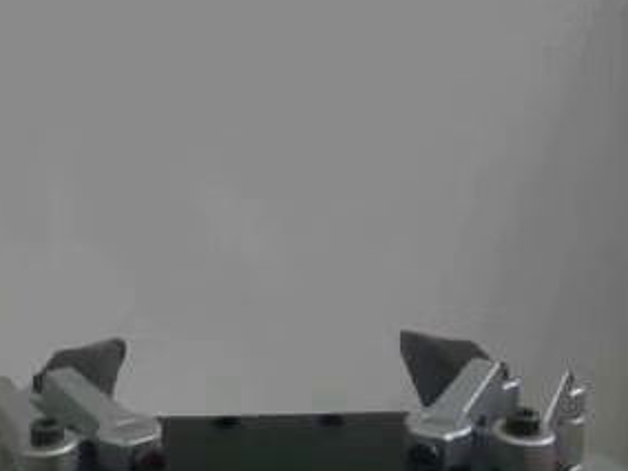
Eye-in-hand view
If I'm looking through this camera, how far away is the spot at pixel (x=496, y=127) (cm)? Maybe 66.5 cm.
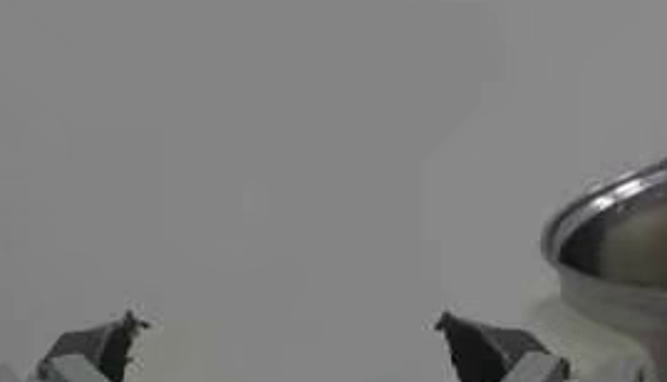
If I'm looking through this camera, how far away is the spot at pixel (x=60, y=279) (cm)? Maybe 66.3 cm.
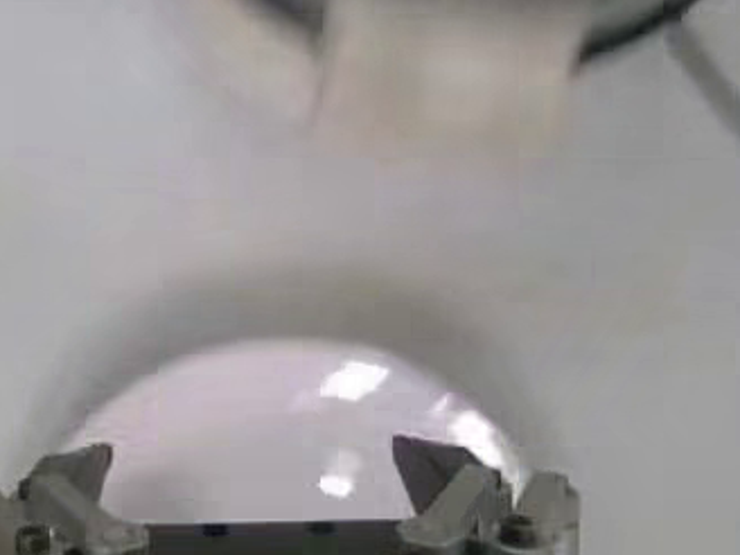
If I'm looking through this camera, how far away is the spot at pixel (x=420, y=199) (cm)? Maybe 45.8 cm.
